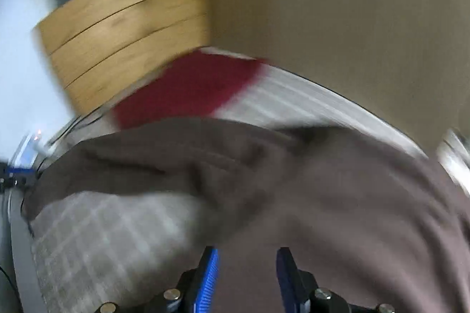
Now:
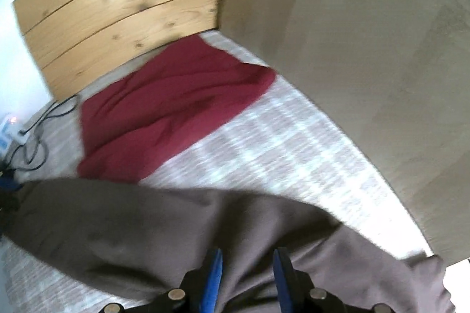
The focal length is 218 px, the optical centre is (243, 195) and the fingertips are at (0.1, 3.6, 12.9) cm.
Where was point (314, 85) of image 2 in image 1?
[298, 62]
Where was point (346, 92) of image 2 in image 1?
[323, 60]
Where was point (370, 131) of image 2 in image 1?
[348, 80]
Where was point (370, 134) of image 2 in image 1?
[349, 83]
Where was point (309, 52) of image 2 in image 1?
[287, 40]
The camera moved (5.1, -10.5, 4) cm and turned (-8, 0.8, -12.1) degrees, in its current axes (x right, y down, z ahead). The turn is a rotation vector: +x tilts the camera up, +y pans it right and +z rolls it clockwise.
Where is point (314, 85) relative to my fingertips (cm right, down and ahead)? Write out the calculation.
Same point in image 1: (298, 62)
Lens distortion: too large to triangulate
Estimated depth ≈ 25.1 cm
Right of the camera ≈ 9.4 cm
Down from the camera ≈ -14.7 cm
Offset = (right, down, depth) - fingertips = (9.4, -14.7, 25.1) - (0.1, 3.6, 12.9) = (9.3, -18.3, 12.2) cm
Would closing now pinch that exact spot? no
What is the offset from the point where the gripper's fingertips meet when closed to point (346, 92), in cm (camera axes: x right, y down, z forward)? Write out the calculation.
Same point in image 1: (323, 60)
Lens distortion: too large to triangulate
Estimated depth ≈ 22.0 cm
Right of the camera ≈ 12.3 cm
Down from the camera ≈ -12.4 cm
Offset = (right, down, depth) - fingertips = (12.3, -12.4, 22.0) - (0.1, 3.6, 12.9) = (12.2, -16.0, 9.1) cm
Would closing now pinch that exact spot? no
